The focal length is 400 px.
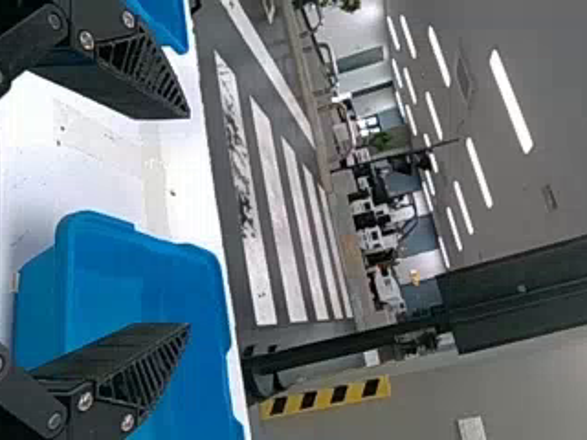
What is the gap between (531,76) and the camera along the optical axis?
370.8cm

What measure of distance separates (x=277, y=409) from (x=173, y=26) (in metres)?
2.283

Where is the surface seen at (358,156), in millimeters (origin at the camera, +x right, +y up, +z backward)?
(1321, 1278, -7941)

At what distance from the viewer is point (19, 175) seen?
0.376 metres

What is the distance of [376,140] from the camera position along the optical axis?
801.7 cm

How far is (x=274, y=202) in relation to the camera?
3849mm

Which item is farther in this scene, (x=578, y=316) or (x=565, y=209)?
(x=565, y=209)

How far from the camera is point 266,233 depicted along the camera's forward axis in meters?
3.389

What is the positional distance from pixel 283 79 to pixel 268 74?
925 mm

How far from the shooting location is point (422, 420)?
2.135 m

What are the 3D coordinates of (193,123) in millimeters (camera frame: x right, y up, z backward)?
(-179, 175, -740)

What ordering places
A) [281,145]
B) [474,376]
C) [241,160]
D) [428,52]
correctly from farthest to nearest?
1. [428,52]
2. [281,145]
3. [241,160]
4. [474,376]

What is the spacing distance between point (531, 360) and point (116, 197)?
228.8cm

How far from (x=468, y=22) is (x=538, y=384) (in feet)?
15.692

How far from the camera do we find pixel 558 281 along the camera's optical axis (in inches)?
58.03

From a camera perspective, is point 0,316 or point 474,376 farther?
point 474,376

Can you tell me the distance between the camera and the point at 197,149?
730 mm

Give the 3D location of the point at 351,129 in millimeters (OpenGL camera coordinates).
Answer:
(1184, 1850, -8020)

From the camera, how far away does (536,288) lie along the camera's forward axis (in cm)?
146.9

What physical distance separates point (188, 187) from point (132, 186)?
0.140 metres

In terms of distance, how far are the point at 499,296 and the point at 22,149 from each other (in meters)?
1.606

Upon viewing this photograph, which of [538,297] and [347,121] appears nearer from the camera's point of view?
[538,297]

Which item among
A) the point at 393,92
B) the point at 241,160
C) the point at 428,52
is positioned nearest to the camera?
the point at 241,160
